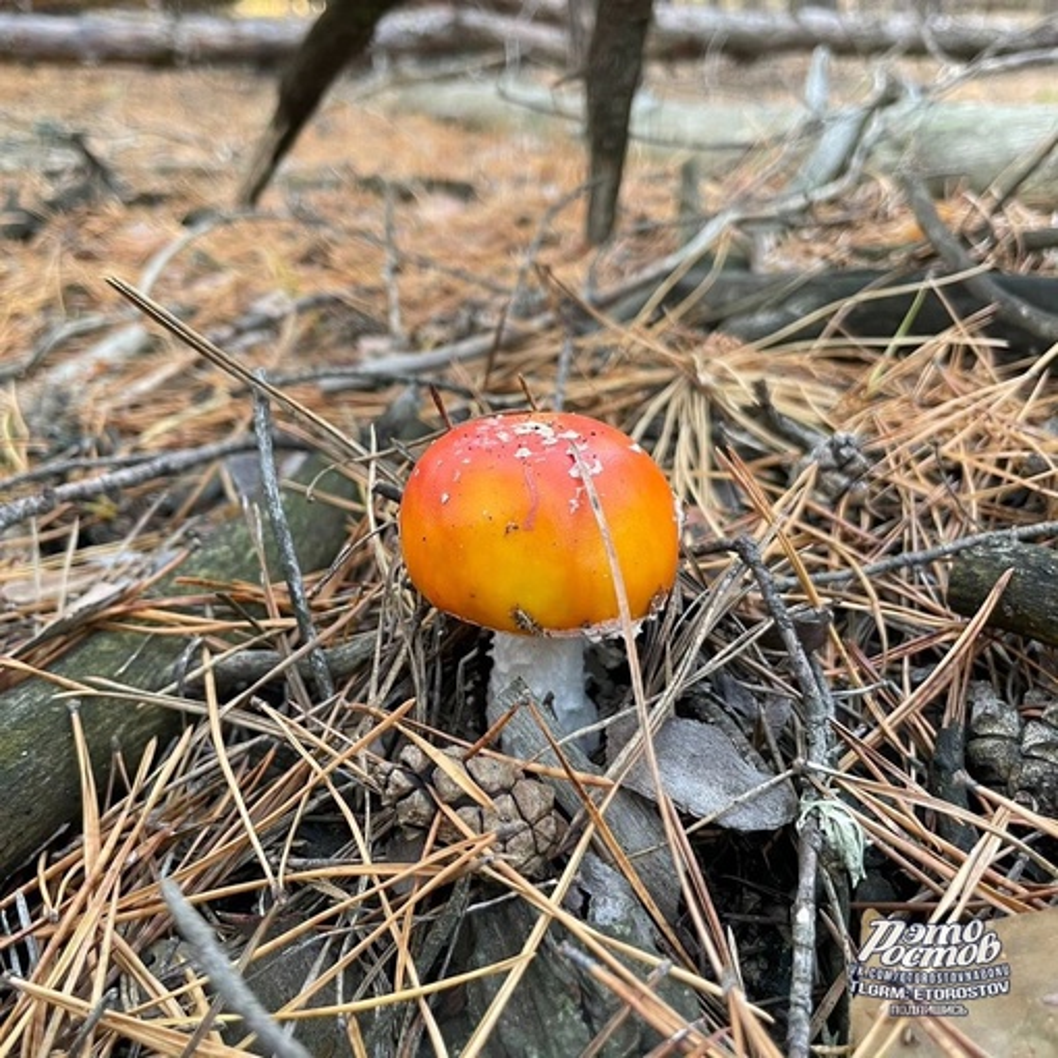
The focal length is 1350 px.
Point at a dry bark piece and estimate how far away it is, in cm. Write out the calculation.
Pixel: (708, 774)
Edge pixels: (610, 731), (795, 814)
Span in pixels = sqrt((795 - 610)^2 + (814 - 731)^2) = 203 px
Actual span ≈ 4.2 cm
Depth = focal length * actual span / span in pixels = 1350 * 4.2 / 203 = 27.9 cm
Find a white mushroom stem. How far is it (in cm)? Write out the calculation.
Pixel: (548, 677)
Edge pixels: (496, 633), (598, 737)
Span in pixels = sqrt((598 - 496)^2 + (737 - 633)^2) = 146 px
Actual span ≈ 3.2 cm
Depth = focal length * actual span / span in pixels = 1350 * 3.2 / 146 = 29.6 cm
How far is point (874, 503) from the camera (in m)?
0.36
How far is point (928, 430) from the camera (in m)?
0.37
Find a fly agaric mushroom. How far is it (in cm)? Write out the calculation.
Pixel: (542, 544)
Edge pixels: (488, 415), (592, 747)
Span in pixels = sqrt((592 - 488)^2 + (747 - 415)^2) = 348 px
Actual span ≈ 7.0 cm
Depth = focal length * actual span / span in pixels = 1350 * 7.0 / 348 = 27.2 cm
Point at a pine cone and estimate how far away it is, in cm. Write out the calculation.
Pixel: (505, 814)
Edge pixels: (376, 766), (565, 834)
Span in pixels = sqrt((565 - 376)^2 + (834 - 766)^2) = 201 px
Actual span ≈ 4.1 cm
Depth = focal length * actual span / span in pixels = 1350 * 4.1 / 201 = 27.5 cm
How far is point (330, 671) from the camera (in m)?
0.31
